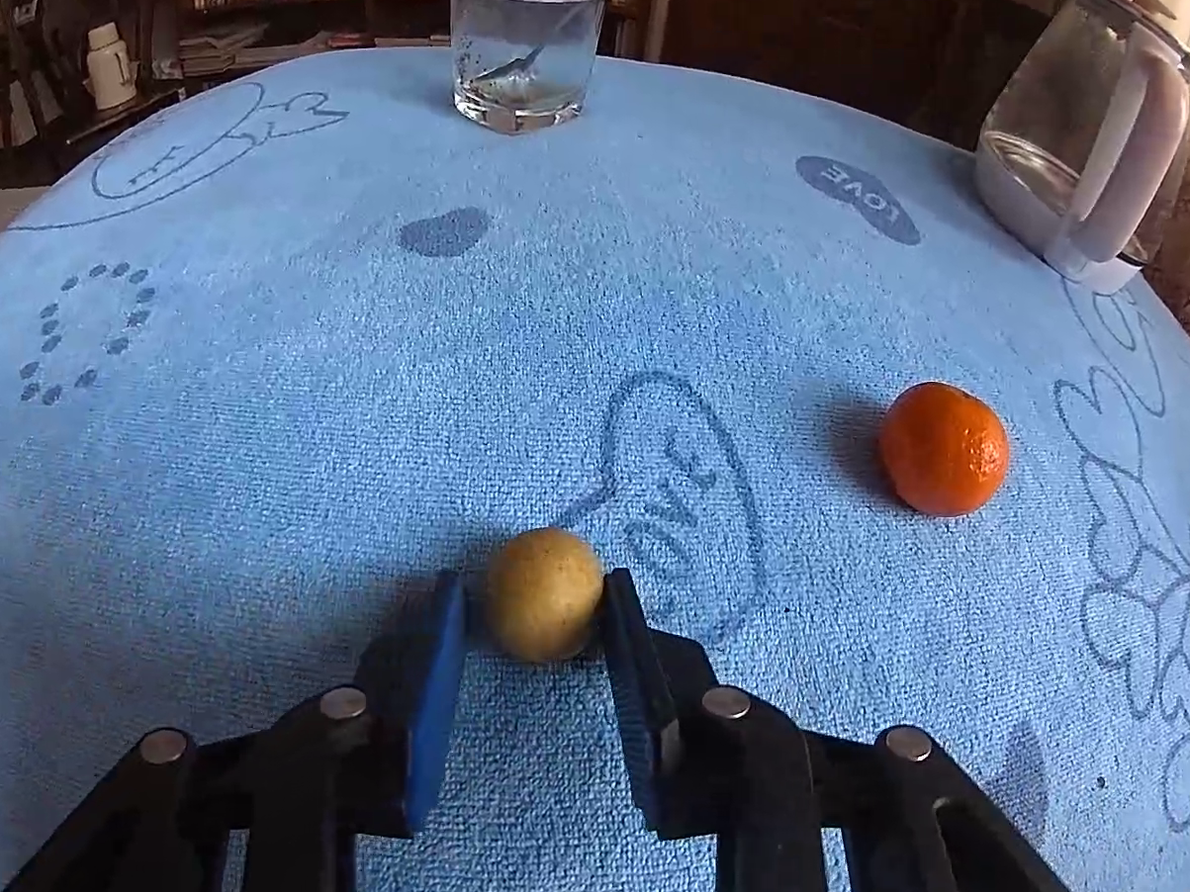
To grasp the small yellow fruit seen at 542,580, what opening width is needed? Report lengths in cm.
~2.2 cm
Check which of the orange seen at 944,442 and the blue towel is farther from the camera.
the blue towel
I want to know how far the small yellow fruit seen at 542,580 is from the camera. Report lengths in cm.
~11.0 cm
